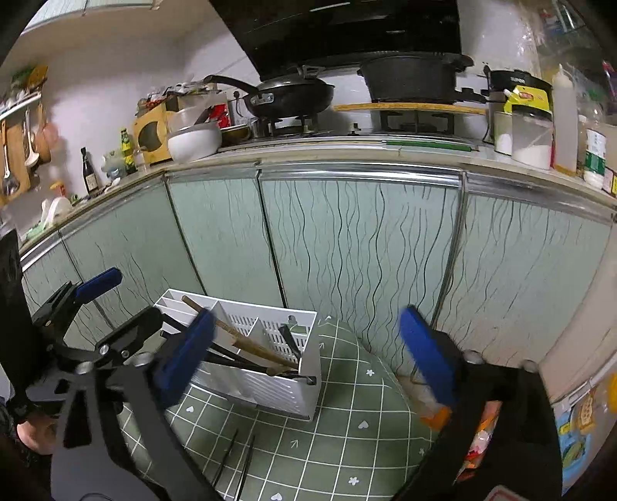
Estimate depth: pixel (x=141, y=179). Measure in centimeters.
I'd estimate 65.2 centimeters.

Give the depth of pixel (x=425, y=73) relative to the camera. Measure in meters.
I'd say 0.426 meters.

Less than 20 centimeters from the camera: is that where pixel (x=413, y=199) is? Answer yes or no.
no

